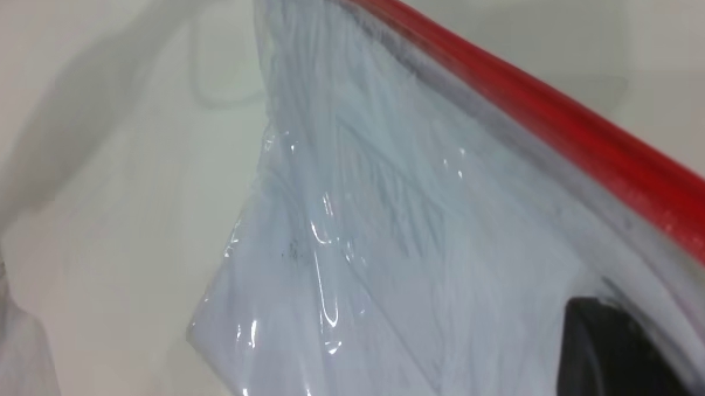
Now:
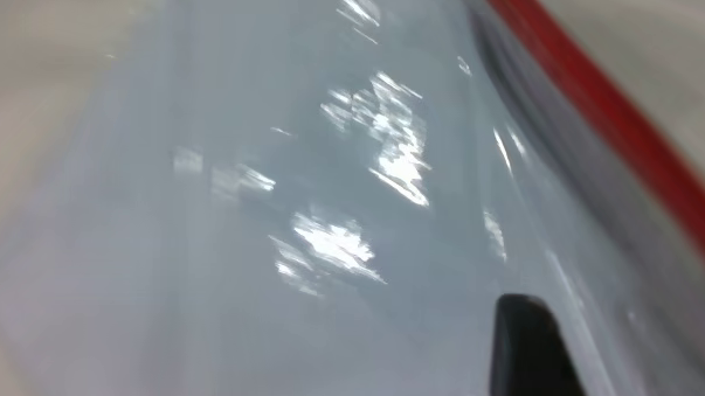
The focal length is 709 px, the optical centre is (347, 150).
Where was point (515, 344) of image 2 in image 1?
on the gripper
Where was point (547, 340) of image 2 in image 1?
on the gripper
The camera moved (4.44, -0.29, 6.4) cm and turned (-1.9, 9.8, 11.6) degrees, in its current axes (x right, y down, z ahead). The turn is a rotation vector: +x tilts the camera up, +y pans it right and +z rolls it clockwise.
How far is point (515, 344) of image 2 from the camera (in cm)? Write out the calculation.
In image 1: it moves with the camera, so can't triangulate
Depth: about 10.4 cm
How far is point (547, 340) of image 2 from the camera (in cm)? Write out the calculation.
In image 1: it moves with the camera, so can't triangulate
Depth: about 10.5 cm
